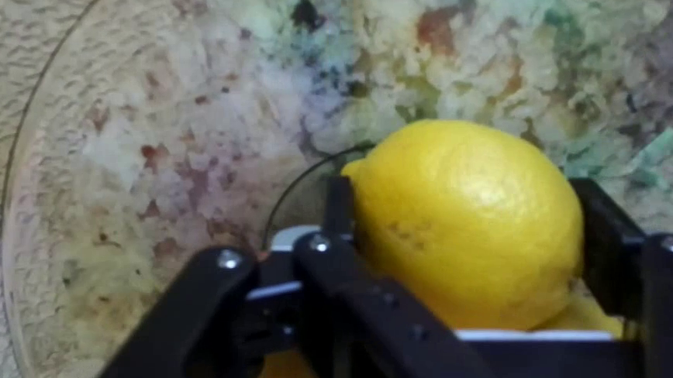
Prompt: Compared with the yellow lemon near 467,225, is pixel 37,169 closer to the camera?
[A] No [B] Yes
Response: [A]

